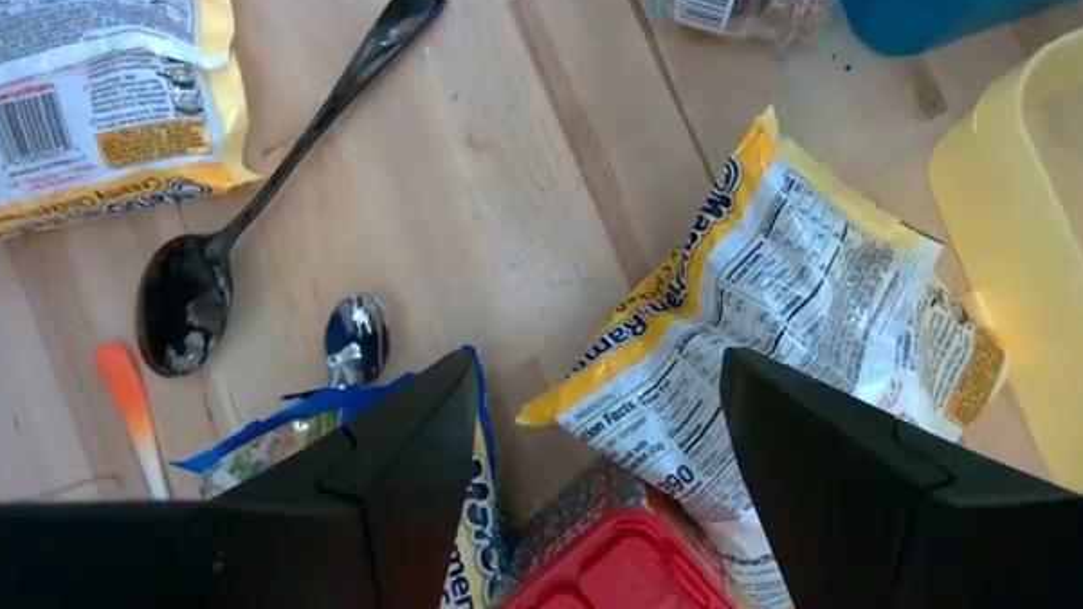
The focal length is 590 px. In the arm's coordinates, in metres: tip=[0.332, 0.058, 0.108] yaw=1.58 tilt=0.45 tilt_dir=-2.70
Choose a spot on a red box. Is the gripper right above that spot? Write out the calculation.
Red box: pixel (611, 564)
Where the gripper would land: (639, 352)
Error right in the image ≈ -0.003 m
Error up in the image ≈ -0.049 m
Image right, in the arm's axes = (cos(yaw), sin(yaw)) = (cos(1.58), sin(1.58)) = (-0.009, 1.000)
Image up, in the arm's axes = (-sin(yaw), cos(yaw)) = (-1.000, -0.009)
Move = error right · image right + error up · image up = -0.003 · (-0.009, 1.000) + (-0.049) · (-1.000, -0.009) = (0.049, -0.003) m
Goal = tip + move = (0.332, 0.058) + (0.049, -0.003) = (0.381, 0.055) m
Distance to move = √(0.049² + (-0.003)²) = 0.049 m
Lined up (within 0.02 m)? 0.049 ≥ 0.02, so no
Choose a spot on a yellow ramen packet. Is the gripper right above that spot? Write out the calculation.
Yellow ramen packet: pixel (773, 339)
Where the gripper would land: (639, 352)
Error right in the image ≈ 0.039 m
Error up in the image ≈ 0.006 m
Image right, in the arm's axes = (cos(yaw), sin(yaw)) = (cos(1.58), sin(1.58)) = (-0.009, 1.000)
Image up, in the arm's axes = (-sin(yaw), cos(yaw)) = (-1.000, -0.009)
Move = error right · image right + error up · image up = 0.039 · (-0.009, 1.000) + 0.006 · (-1.000, -0.009) = (-0.006, 0.039) m
Goal = tip + move = (0.332, 0.058) + (-0.006, 0.039) = (0.326, 0.097) m
Distance to move = √((-0.006)² + 0.039²) = 0.039 m
Lined up (within 0.02 m)? 0.039 ≥ 0.02, so no
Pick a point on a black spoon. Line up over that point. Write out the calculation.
Black spoon: pixel (186, 299)
Where the gripper would land: (639, 352)
Error right in the image ≈ -0.184 m
Error up in the image ≈ 0.017 m
Image right, in the arm's axes = (cos(yaw), sin(yaw)) = (cos(1.58), sin(1.58)) = (-0.009, 1.000)
Image up, in the arm's axes = (-sin(yaw), cos(yaw)) = (-1.000, -0.009)
Move = error right · image right + error up · image up = -0.184 · (-0.009, 1.000) + 0.017 · (-1.000, -0.009) = (-0.015, -0.184) m
Goal = tip + move = (0.332, 0.058) + (-0.015, -0.184) = (0.317, -0.126) m
Distance to move = √((-0.015)² + (-0.184)²) = 0.185 m
Lined up before the move (within 0.02 m)? 0.185 ≥ 0.02, so no
